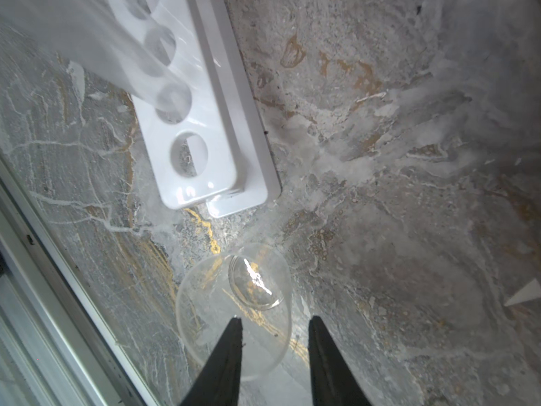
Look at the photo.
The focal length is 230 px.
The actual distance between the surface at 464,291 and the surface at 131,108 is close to 22.4 centimetres.
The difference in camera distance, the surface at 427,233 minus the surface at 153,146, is 2.2 centimetres.
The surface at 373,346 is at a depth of 13.2 centimetres.
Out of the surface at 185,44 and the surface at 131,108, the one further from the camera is the surface at 131,108.
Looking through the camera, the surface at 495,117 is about 11.0 centimetres away.
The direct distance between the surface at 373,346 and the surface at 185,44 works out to 17.0 centimetres.
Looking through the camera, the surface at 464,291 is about 11.9 centimetres away.
